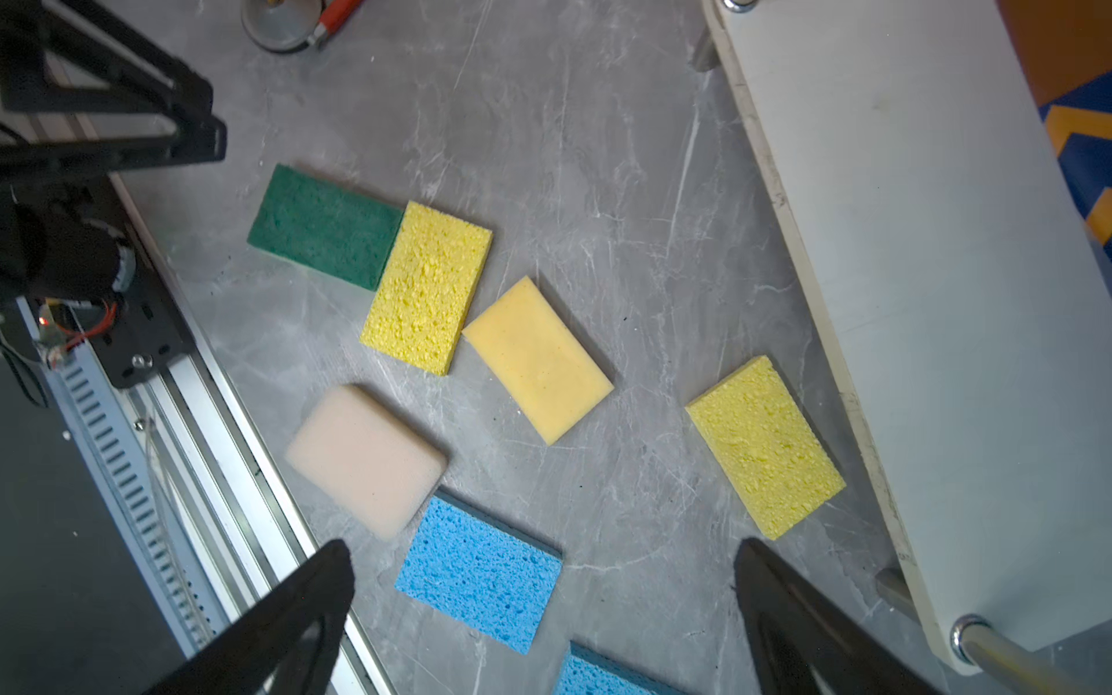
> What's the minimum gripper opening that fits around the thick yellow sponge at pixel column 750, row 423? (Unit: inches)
3.1 in
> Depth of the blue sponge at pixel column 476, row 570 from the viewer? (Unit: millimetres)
321 mm
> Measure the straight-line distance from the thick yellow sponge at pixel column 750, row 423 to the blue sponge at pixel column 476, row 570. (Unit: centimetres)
25.5 cm
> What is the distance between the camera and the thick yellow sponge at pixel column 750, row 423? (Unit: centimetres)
32.8 cm
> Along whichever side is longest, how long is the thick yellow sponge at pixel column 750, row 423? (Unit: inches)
4.9 in
